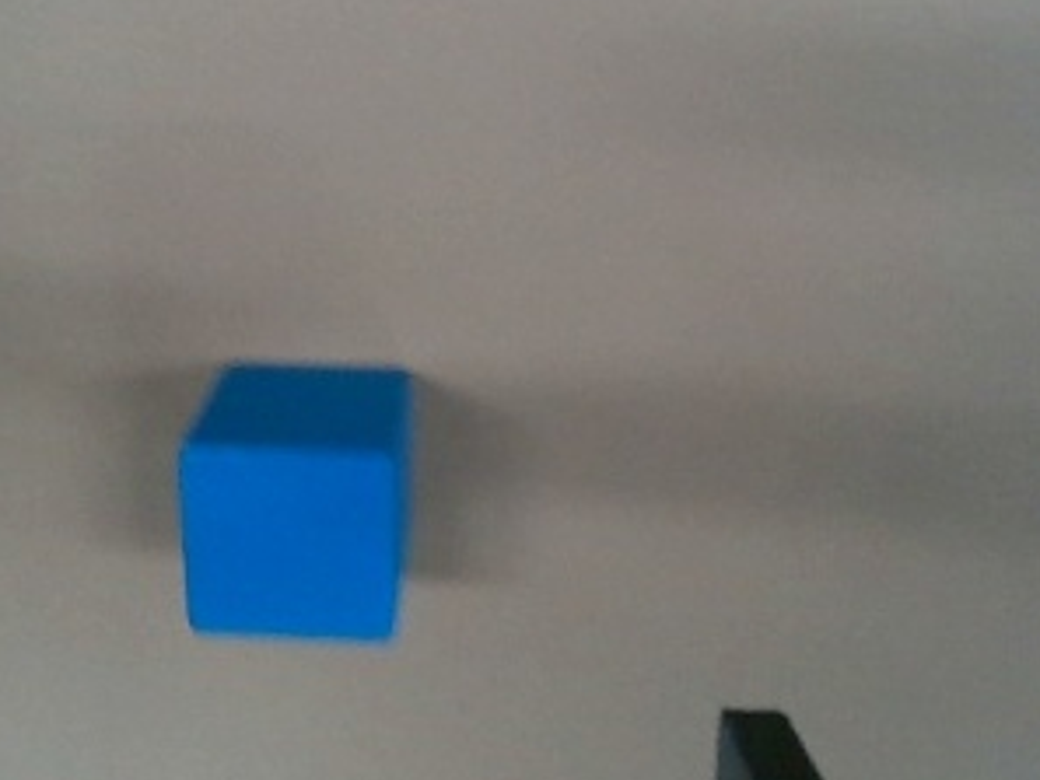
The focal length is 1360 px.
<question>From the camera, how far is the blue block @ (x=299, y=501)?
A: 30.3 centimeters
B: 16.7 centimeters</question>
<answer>A: 30.3 centimeters</answer>
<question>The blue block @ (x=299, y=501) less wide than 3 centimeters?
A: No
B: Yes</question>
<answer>A: No</answer>
